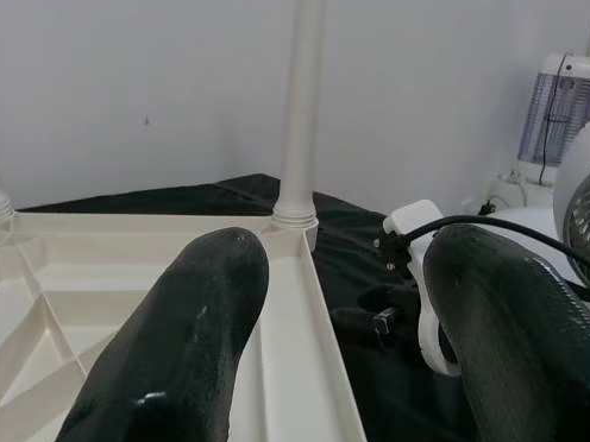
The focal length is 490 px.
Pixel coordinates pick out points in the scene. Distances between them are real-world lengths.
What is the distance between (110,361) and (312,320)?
30.5cm

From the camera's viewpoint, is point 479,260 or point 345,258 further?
point 345,258

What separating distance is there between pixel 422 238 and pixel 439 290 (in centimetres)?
23.9

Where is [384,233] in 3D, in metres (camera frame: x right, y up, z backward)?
(0.065, -0.009, -0.346)

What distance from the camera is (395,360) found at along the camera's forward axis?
14.17 inches

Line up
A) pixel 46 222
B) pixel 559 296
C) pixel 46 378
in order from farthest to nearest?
pixel 46 222 > pixel 46 378 > pixel 559 296

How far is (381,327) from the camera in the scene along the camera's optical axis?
14.27 inches

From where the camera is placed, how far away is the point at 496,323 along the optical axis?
7.3 cm

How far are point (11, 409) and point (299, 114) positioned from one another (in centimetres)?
35.2

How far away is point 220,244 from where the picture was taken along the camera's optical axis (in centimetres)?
8.9

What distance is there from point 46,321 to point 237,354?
12.57 inches

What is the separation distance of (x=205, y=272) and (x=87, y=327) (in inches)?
12.34

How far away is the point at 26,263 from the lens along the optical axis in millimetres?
418

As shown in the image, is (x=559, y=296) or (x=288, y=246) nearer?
(x=559, y=296)

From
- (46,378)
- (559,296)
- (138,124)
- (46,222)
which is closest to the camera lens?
(559,296)

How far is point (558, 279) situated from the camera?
0.071m

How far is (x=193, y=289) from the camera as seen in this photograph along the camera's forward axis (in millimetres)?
72

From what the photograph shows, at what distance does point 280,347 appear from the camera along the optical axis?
33.3 cm

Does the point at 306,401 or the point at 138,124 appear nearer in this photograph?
the point at 306,401

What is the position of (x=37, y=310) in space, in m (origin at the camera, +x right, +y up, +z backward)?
(-0.185, -0.065, -0.348)

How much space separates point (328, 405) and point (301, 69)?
329 mm

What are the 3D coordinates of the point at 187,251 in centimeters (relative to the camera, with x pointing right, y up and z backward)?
(-1.9, -0.5, -8.6)

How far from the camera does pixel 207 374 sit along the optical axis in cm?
6.2
